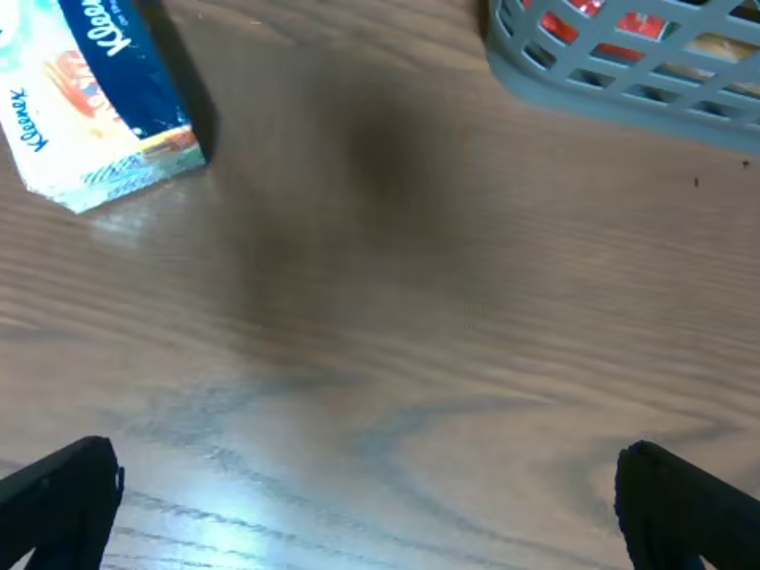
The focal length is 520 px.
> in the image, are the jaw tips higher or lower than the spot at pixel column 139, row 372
lower
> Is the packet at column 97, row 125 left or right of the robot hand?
left
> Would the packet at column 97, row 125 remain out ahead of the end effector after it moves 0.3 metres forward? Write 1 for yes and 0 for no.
0
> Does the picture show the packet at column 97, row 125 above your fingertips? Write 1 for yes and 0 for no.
1
